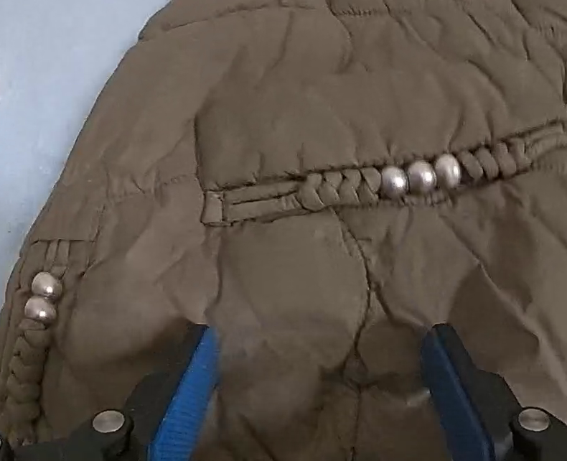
**Estimate depth: pixel (197, 375). Use cm.**
about 10.0 centimeters

**What is the depth value of the quilted jacket near (469, 141) (cm)?**
about 13.7 centimeters

**the depth at pixel (338, 419) (cm)?**
about 10.6 centimeters

**Estimate how far pixel (338, 419) lies from the quilted jacket near (469, 141) in the physical scene. Use cm.**
about 9.7 centimeters

**please estimate depth for pixel (512, 161)
Use cm.**
about 13.1 centimeters

**Pixel (183, 235) closer than pixel (550, 383)? (yes/no)**
no

**Between pixel (530, 51) and pixel (308, 286), what's closest to the camera?**
pixel (308, 286)

